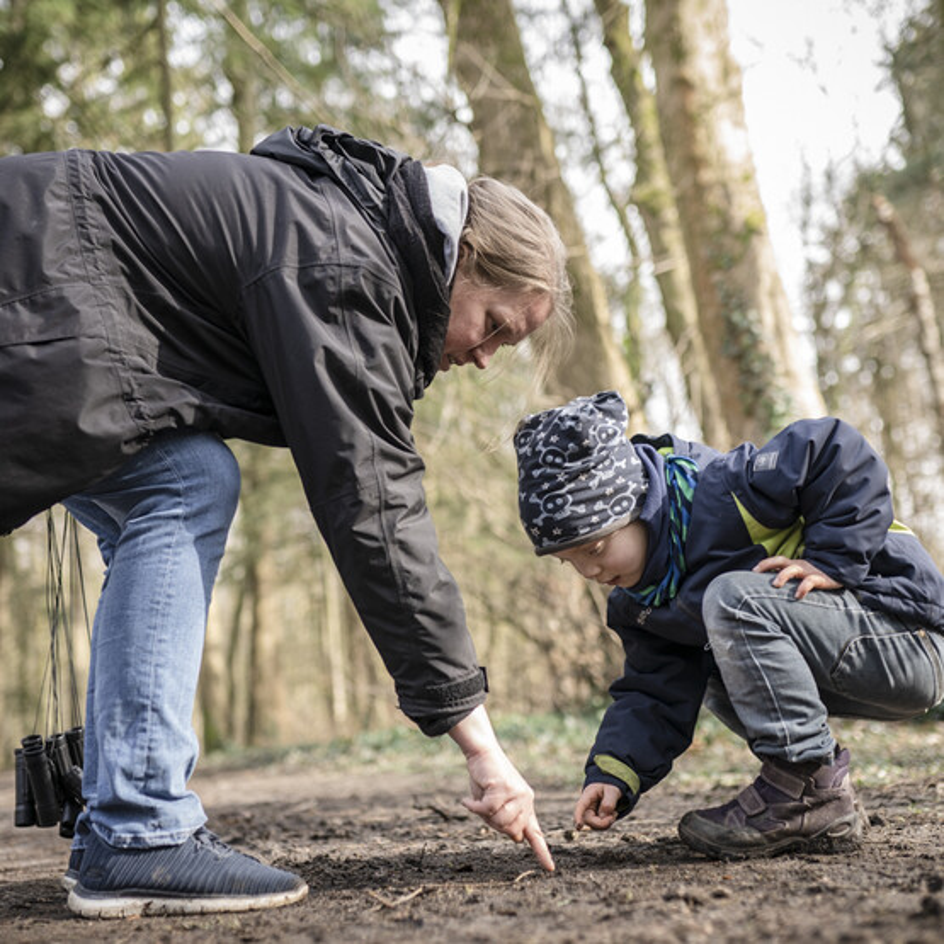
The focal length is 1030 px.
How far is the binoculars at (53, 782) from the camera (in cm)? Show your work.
Edge pixels: (69, 729), (69, 839)
Physical size ≈ 26.1 cm
Size in the image = 839 - 729 = 110 px
Distance from the camera = focal length · physical size / size in the image = 1030 · 26.1 / 110 = 244.4 cm
